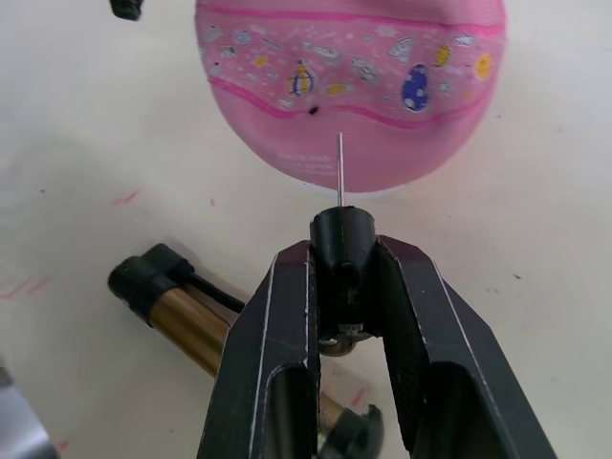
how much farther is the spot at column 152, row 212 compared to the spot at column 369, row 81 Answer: 3.2 inches.
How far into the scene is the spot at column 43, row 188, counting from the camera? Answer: 12.8 inches.
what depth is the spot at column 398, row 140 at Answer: 8.0 inches.
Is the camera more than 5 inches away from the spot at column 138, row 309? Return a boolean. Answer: True
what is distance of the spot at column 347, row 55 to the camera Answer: 8.7 inches.
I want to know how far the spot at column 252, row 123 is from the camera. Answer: 8.9 inches.
